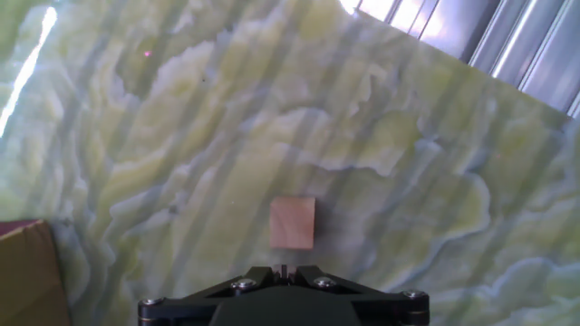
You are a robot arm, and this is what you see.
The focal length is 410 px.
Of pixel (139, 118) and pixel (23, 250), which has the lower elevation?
pixel (139, 118)
